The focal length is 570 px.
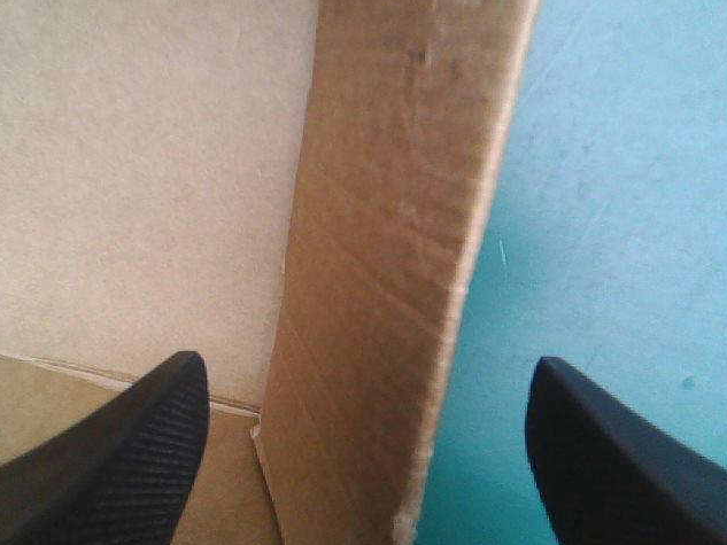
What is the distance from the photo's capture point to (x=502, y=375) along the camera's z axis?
0.21 m

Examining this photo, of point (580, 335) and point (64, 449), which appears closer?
point (64, 449)

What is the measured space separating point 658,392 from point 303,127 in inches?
6.02

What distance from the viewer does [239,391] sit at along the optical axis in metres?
0.21

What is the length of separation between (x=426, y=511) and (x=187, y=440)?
14.1 cm

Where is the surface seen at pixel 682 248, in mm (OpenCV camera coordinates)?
(105, -8, 188)

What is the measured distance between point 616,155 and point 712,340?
71 mm

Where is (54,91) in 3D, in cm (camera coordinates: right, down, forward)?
(-10.7, -6.3, 19.6)

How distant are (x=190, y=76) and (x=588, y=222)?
0.467ft

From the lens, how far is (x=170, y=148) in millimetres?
196

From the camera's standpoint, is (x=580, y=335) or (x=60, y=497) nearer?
(x=60, y=497)

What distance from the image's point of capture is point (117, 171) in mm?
200

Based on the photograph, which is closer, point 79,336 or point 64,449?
point 64,449

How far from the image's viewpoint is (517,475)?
0.22 meters

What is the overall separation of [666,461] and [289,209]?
5.54 inches

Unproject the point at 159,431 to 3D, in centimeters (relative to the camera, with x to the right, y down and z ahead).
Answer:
(-3.4, 2.7, 9.7)

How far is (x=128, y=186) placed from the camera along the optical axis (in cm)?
20.1

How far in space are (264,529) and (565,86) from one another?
165 millimetres

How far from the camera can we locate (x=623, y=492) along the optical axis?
0.277ft

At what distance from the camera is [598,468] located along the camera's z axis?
9.2 centimetres

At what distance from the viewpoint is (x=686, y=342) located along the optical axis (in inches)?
7.72
